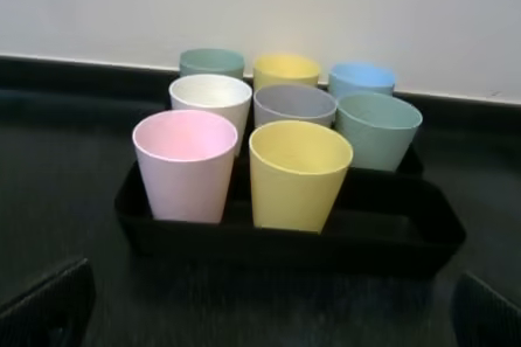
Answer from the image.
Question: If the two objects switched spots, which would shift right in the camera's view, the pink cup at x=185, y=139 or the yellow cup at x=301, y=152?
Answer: The pink cup.

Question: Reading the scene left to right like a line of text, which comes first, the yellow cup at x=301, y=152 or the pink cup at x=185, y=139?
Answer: The pink cup.

